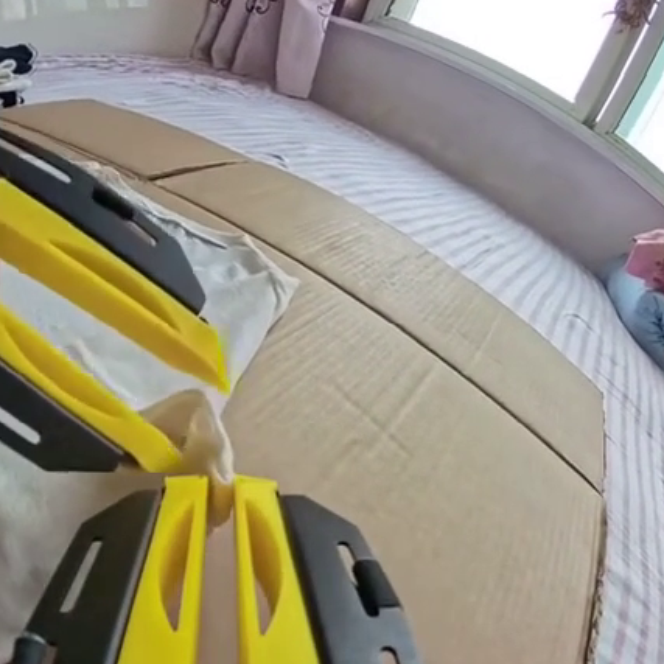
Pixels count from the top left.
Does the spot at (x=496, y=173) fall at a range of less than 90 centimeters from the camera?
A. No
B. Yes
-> A. No
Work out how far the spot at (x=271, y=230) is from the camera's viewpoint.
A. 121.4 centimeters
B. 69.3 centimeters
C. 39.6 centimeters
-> B. 69.3 centimeters
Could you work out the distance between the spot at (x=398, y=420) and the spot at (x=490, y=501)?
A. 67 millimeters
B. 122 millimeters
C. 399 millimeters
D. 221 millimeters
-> B. 122 millimeters
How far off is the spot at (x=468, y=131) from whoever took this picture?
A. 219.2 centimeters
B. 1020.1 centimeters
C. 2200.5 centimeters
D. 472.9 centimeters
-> A. 219.2 centimeters
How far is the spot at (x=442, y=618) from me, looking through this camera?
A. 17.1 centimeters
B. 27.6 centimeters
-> B. 27.6 centimeters
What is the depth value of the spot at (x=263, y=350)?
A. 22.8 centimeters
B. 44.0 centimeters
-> B. 44.0 centimeters
